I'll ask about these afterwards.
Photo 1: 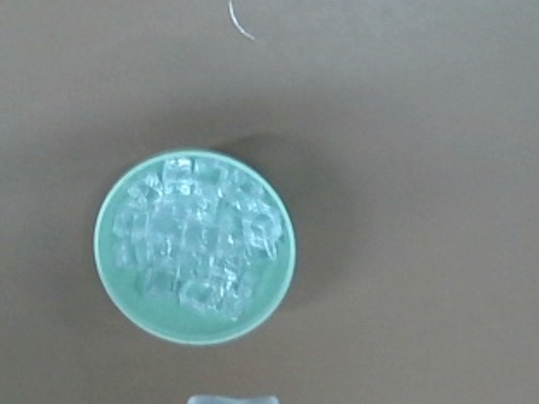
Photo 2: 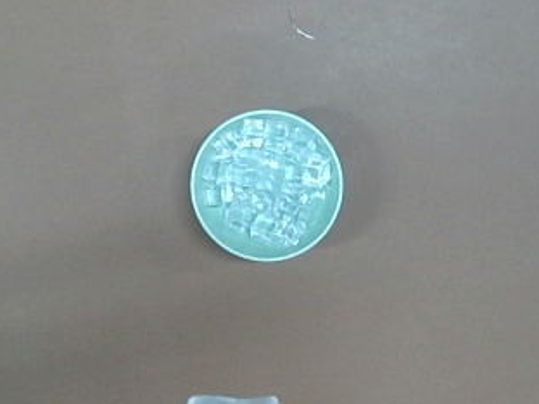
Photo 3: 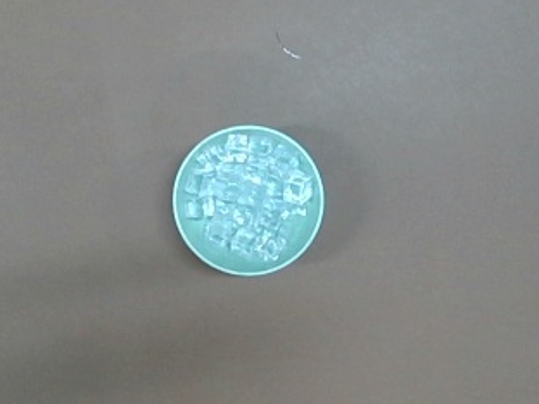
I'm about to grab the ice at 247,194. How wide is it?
About 10.5cm.

